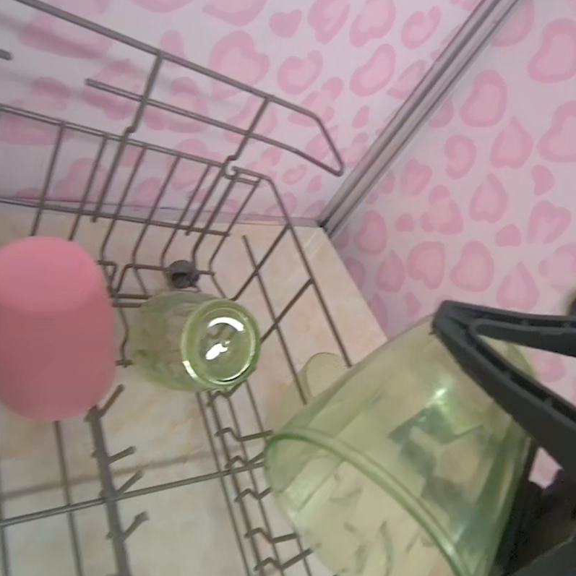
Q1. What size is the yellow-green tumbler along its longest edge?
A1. The true length of the yellow-green tumbler, not its pixel size, is 107mm.

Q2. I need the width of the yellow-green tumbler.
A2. To fit around the yellow-green tumbler, the fingers should spread 74mm.

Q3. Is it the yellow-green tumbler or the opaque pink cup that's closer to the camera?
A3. Comparing the yellow-green tumbler with the opaque pink cup, the nearer to the camera is the opaque pink cup.

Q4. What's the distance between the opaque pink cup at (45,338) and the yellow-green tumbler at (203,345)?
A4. Between the opaque pink cup and the yellow-green tumbler, the distance is 100mm.

